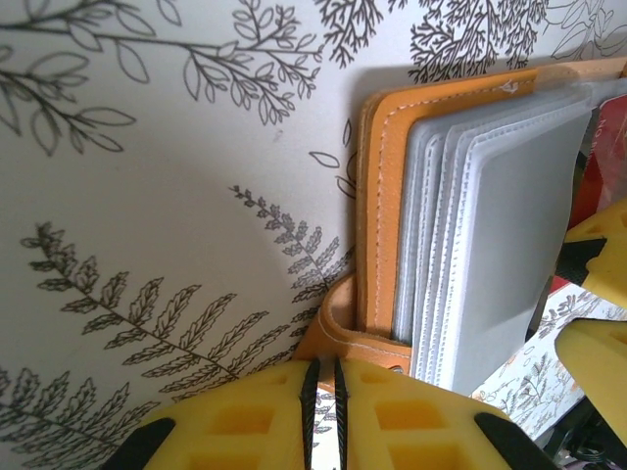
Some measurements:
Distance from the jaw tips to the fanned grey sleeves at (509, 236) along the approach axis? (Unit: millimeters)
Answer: 16 mm
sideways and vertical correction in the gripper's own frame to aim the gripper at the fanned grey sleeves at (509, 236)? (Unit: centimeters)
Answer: 4.6 cm to the right / 3.0 cm up
